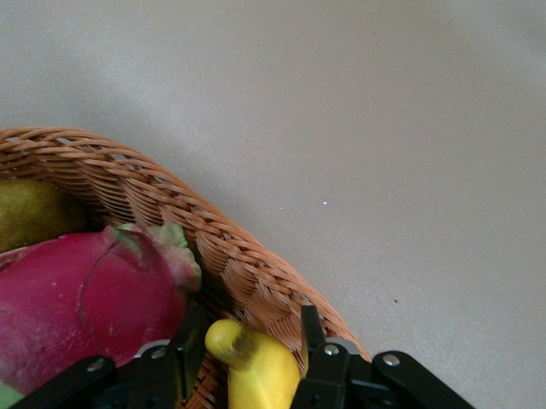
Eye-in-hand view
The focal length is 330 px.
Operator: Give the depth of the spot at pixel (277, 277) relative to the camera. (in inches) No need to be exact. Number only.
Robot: 7
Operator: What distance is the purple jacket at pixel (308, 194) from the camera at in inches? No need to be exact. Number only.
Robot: not in view
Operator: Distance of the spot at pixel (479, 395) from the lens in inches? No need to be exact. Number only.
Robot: 9
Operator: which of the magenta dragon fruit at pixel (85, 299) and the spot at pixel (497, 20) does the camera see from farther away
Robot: spot at pixel (497, 20)
